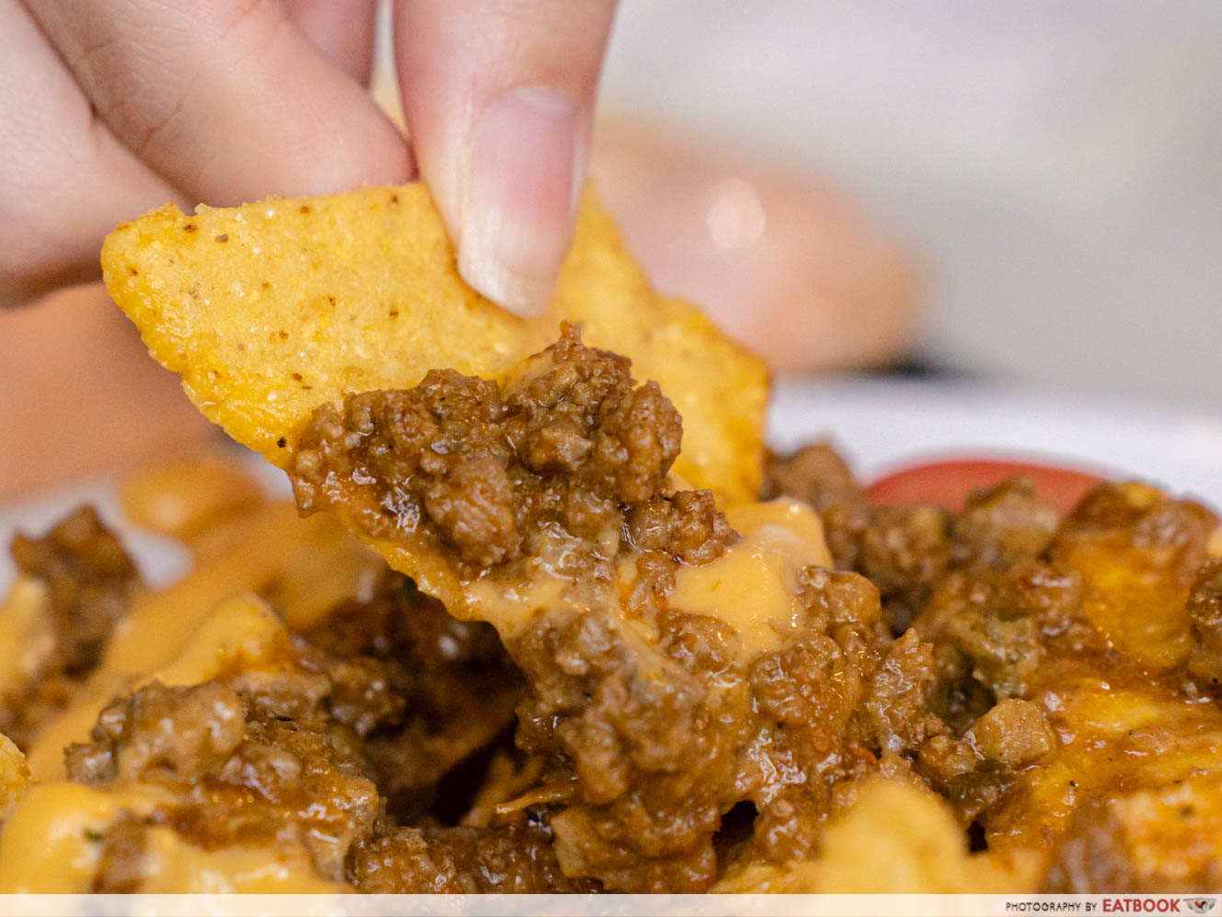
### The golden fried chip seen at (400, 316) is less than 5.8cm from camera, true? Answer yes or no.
no

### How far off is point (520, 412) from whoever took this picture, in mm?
It's 130mm away.

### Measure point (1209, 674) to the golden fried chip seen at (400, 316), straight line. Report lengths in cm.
They're about 6.8cm apart.

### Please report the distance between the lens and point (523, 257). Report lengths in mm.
Looks like 143mm.

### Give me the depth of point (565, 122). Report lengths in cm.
Depth: 14.9cm.

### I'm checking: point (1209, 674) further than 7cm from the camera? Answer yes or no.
yes

